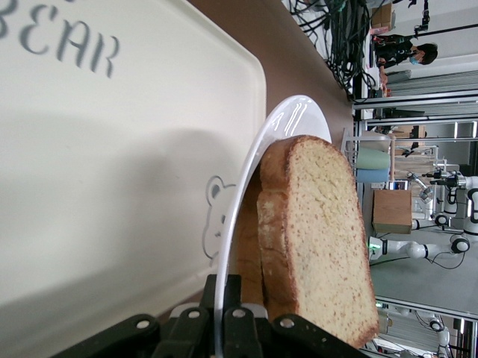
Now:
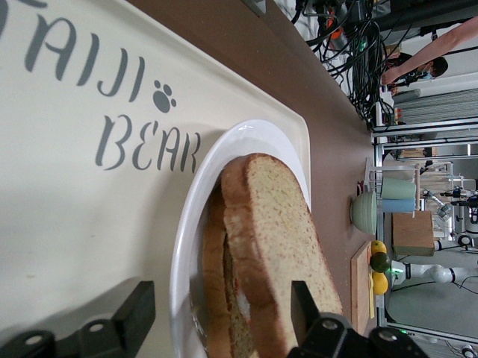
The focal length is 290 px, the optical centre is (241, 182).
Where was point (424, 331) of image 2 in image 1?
[396, 302]
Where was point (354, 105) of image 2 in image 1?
[332, 70]
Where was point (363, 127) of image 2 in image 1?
[343, 97]
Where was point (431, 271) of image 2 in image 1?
[406, 247]
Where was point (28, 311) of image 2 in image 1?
out of view
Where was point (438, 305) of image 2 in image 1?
[411, 279]
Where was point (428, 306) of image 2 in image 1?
[401, 279]
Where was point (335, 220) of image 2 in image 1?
hidden
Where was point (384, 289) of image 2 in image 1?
hidden
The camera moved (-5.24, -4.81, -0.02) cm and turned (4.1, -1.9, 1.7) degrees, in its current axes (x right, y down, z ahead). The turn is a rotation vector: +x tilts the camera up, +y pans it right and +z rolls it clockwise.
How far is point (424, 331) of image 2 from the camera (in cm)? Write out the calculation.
Match in image 1: (396, 302)
Lens distortion: small
Without the rotation = (396, 302) rotated by (-4.1, 1.9, -1.7) degrees = (418, 325)
Disparity in x = 418 − 424 = -6 px, too small to triangulate
Depth ≈ 189.5 cm
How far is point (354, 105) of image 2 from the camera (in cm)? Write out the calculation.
Match in image 1: (332, 70)
Lens distortion: small
Without the rotation = (332, 70) rotated by (-4.1, 1.9, -1.7) degrees = (337, 89)
Disparity in x = 337 − 354 = -17 px
Pixels from centre = 337 − 241 = 96 px
Depth = (focal length × move right − pixels from centre × move ahead) ÷ disparity = (290 × (-5.24) − 96 × (-0.02)) ÷ (-17) = (-1519.6 − (-1.92)) ÷ (-17) = -1517.68 ÷ (-17) = 89.3 cm
